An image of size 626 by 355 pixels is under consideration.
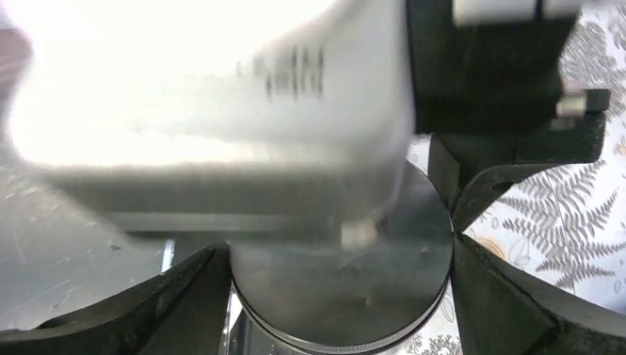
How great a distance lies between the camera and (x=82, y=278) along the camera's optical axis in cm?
39.1

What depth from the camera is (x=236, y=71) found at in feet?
0.127

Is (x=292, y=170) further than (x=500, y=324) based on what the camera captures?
No

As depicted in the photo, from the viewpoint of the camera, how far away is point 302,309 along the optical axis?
0.444 ft

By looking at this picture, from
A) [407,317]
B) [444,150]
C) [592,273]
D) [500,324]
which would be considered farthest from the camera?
[592,273]

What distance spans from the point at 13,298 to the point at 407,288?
41.9cm

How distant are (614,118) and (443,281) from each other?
0.318m

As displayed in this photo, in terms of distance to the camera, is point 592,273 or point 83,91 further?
point 592,273

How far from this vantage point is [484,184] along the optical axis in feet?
0.426

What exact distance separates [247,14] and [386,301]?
11.5 cm

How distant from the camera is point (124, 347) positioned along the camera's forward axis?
7.2 centimetres

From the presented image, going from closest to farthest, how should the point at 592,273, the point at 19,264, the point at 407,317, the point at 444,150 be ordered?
the point at 407,317 < the point at 444,150 < the point at 592,273 < the point at 19,264

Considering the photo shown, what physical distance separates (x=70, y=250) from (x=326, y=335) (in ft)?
1.183

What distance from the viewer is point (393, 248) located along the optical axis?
0.464ft

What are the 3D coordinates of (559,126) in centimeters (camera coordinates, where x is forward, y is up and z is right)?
(9.1, 1.2, 5.8)

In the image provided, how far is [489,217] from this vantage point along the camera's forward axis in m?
0.339

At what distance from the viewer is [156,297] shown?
0.090 meters

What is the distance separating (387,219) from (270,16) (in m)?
0.116

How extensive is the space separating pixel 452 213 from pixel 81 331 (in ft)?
0.405

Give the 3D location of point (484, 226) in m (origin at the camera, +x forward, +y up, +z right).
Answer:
(0.338, -0.042, 0.147)

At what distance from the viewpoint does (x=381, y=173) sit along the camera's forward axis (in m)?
0.043

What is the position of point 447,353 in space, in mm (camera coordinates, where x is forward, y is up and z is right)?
(315, -142, 109)

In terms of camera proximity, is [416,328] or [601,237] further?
[601,237]
